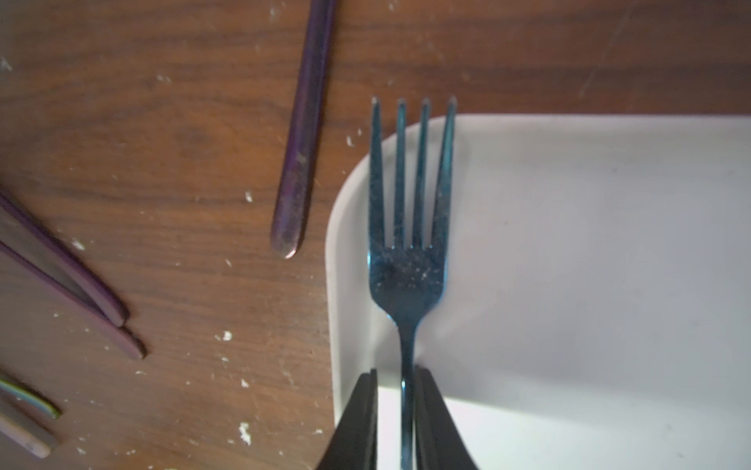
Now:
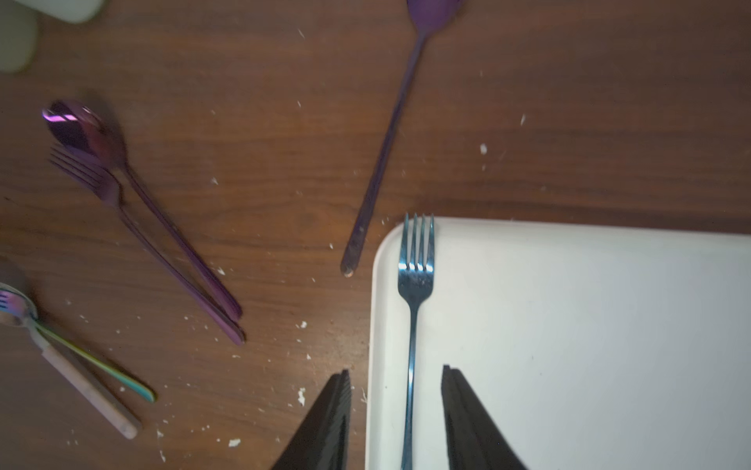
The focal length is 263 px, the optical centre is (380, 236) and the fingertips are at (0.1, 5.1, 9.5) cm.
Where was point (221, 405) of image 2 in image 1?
[141, 430]
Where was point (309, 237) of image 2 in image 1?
[206, 179]
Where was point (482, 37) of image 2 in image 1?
out of view
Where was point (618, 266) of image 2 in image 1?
out of view
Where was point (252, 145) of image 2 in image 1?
out of view
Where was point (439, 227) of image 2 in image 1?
[464, 141]
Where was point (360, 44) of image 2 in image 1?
out of view
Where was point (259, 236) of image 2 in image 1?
[118, 179]
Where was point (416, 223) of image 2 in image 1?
[404, 144]
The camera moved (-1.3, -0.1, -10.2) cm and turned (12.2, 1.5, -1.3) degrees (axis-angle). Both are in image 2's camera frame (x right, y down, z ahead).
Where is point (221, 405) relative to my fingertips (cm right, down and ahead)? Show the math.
In image 1: (141, 430)
Lens distortion: small
Corrected for the turn = (141, 430) rotated by (-12.2, -1.5, 1.3) degrees = (67, 535)
Shift in x = 67 − 221 = -154 px
Pixels from centre = 67 − 380 = -313 px
Depth = (focal length × move right − pixels from centre × move ahead) / shift = (263 × (-1.3) − (-313) × (-10.2)) / (-154) = (-341.9 − 3192.6) / (-154) = -3534.5 / (-154) = 23.0 cm
Right of the camera ≈ -14.1 cm
Down from the camera ≈ 13.8 cm
From the fingertips = (right, down, depth) − fingertips = (-14.1, 13.8, 23.0) − (0.1, 5.1, 9.5) = (-14.2, 8.7, 13.5) cm
Would the fingertips close on that exact spot? no
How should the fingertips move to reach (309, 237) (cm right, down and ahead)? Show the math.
In image 1: (206, 179)
Lens distortion: small
Corrected for the turn = (206, 179) rotated by (-12.2, -1.5, 1.3) degrees = (201, 231)
Shift in x = 201 − 309 = -108 px
Pixels from centre = 201 − 380 = -179 px
Depth = (focal length × move right − pixels from centre × move ahead) / shift = (263 × (-1.3) − (-179) × (-10.2)) / (-108) = (-341.9 − 1825.8) / (-108) = -2167.7 / (-108) = 20.1 cm
Right of the camera = (x − centre x) × depth / focal length = (309 − 380) × 20.1 / 263 = -5.4 cm
Down from the camera = (y − centre y) × depth / focal length = (237 − 236) × 20.1 / 263 = 0.1 cm
From the fingertips = (right, down, depth) − fingertips = (-5.4, 0.1, 20.1) − (0.1, 5.1, 9.5) = (-5.5, -5.0, 10.6) cm
Would the fingertips close on that exact spot? no
